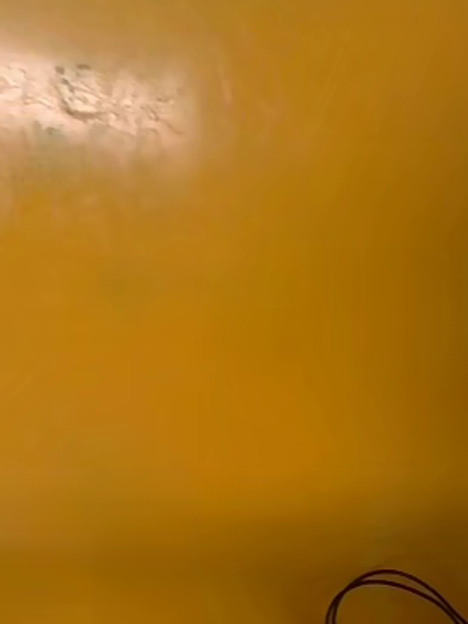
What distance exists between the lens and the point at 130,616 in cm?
15.2

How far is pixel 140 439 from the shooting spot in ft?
0.467

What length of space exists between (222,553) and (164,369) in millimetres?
45

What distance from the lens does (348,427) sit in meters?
0.141

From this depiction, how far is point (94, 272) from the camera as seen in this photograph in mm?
135

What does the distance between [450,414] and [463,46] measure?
0.073 metres

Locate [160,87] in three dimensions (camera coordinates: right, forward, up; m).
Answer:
(-0.014, 0.127, 0.042)

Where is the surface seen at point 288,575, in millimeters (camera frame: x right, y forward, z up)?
(12, 149, -60)

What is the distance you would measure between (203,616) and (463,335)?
0.087 m

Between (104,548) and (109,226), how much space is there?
0.234ft

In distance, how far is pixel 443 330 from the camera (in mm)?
136

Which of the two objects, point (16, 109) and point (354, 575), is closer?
point (16, 109)

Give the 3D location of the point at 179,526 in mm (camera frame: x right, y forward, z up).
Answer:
(-12, 147, -48)

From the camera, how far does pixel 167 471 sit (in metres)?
0.144

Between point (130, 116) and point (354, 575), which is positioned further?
point (354, 575)

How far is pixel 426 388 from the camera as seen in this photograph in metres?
0.139

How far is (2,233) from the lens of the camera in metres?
0.134

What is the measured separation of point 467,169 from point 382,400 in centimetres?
5.0

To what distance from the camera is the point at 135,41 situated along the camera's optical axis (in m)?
0.125

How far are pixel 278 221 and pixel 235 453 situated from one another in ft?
0.164
